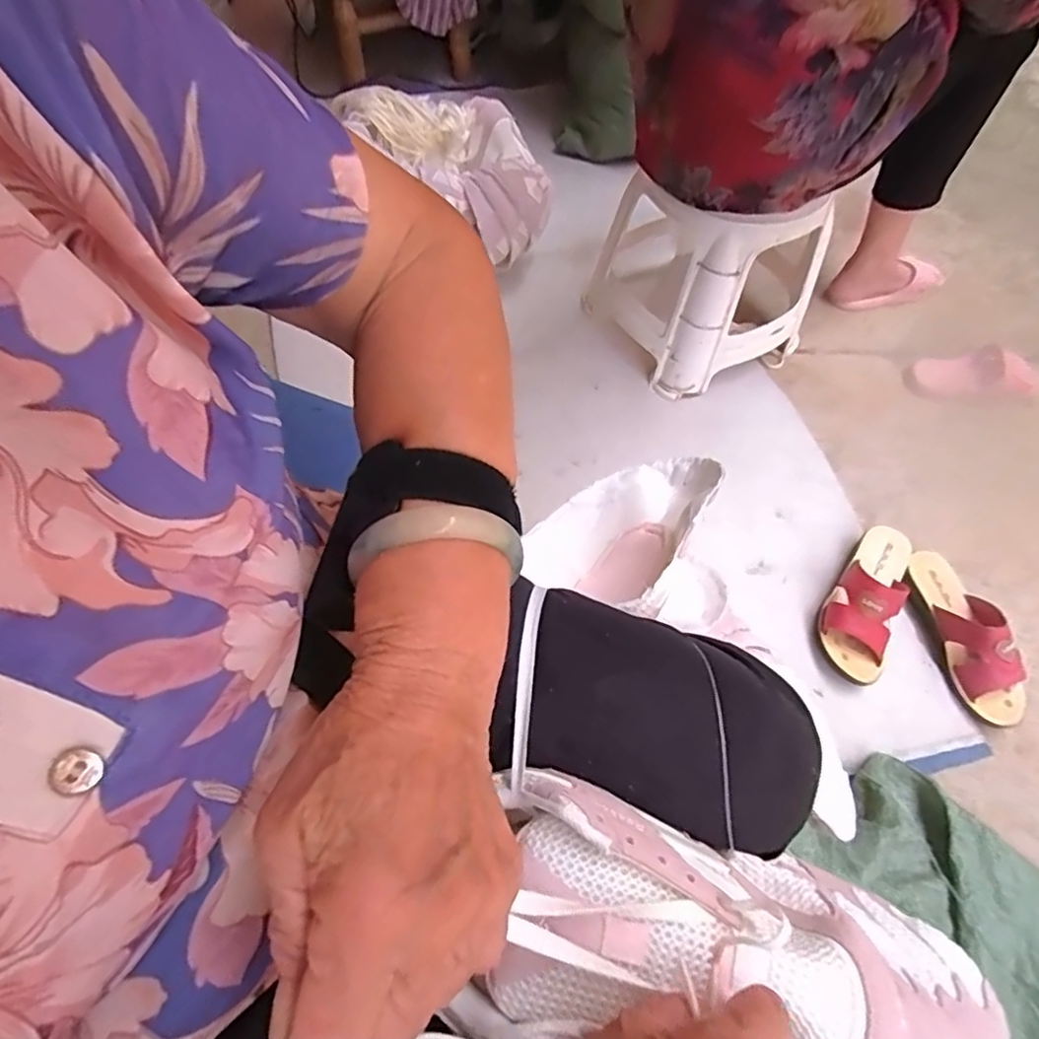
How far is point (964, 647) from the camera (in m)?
0.760
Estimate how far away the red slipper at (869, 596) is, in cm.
80.5
